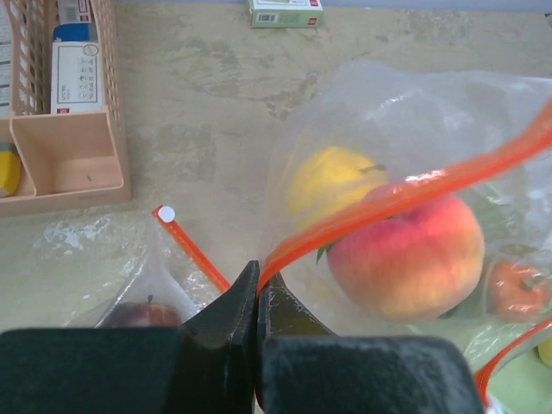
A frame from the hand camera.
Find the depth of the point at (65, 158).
Depth: 384 mm.
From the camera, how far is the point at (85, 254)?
The depth is 363 mm.
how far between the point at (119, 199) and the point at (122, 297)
approx 109 mm
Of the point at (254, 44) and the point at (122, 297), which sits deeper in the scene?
The point at (254, 44) is the farther one.
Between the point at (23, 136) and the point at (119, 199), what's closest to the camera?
The point at (23, 136) is in front.
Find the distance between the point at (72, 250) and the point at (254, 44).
About 377 mm.
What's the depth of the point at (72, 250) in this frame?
Estimated at 362 mm.
